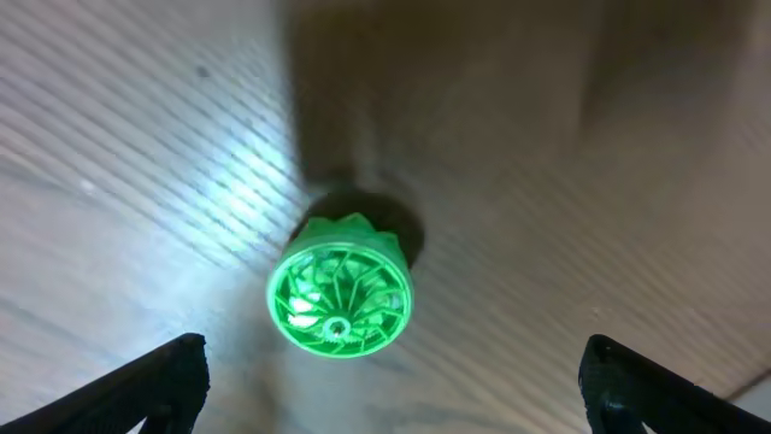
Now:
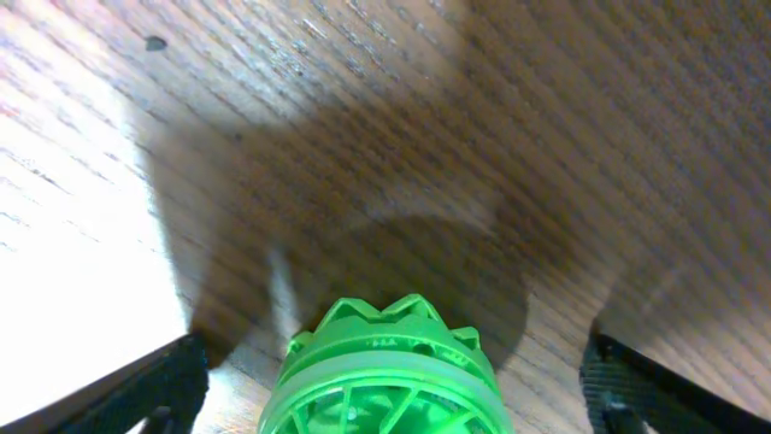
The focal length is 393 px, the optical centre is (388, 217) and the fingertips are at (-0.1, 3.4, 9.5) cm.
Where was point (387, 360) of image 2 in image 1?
[335, 238]
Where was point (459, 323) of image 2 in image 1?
[383, 229]
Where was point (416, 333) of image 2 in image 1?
[353, 227]
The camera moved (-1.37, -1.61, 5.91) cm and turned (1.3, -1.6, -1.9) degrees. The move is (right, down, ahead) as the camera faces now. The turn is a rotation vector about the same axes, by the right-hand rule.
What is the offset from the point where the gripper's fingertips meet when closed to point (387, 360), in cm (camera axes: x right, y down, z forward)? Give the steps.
In image 1: (335, 238)
Lens distortion: small
Without the rotation = (335, 238) rotated by (-1.3, 1.6, 1.9) degrees = (345, 245)
Disparity in y = 245 − 360 = -115 px
Pixels from centre = 245 − 217 = 28 px
Depth = (focal length × move down − pixels from centre × move ahead) / disparity = (393 × (-1.61) − 28 × 5.91) / (-115) = (-632.73 − 165.48) / (-115) = -798.21 / (-115) = 6.9 cm
Right of the camera = (x − centre x) × depth / focal length = (387 − 388) × 6.9 / 393 = 0.0 cm
Down from the camera = (y − centre y) × depth / focal length = (360 − 217) × 6.9 / 393 = 2.5 cm
From the fingertips = (right, down, depth) − fingertips = (0.0, 2.5, 6.9) − (-0.1, 3.4, 9.5) = (0.1, -0.9, -2.6) cm
Between the fingers? no
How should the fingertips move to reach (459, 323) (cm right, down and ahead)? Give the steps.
In image 1: (383, 229)
Lens distortion: small
Without the rotation = (383, 229) rotated by (-1.3, 1.6, 1.9) degrees = (393, 238)
Disparity in y = 238 − 323 = -85 px
Pixels from centre = 238 − 217 = 21 px
Depth = (focal length × move down − pixels from centre × move ahead) / disparity = (393 × (-1.61) − 21 × 5.91) / (-85) = (-632.73 − 124.11) / (-85) = -756.84 / (-85) = 8.9 cm
Right of the camera = (x − centre x) × depth / focal length = (459 − 388) × 8.9 / 393 = 1.6 cm
Down from the camera = (y − centre y) × depth / focal length = (323 − 217) × 8.9 / 393 = 2.4 cm
From the fingertips = (right, down, depth) − fingertips = (1.6, 2.4, 8.9) − (-0.1, 3.4, 9.5) = (1.7, -1.0, -0.6) cm
Between the fingers? maybe
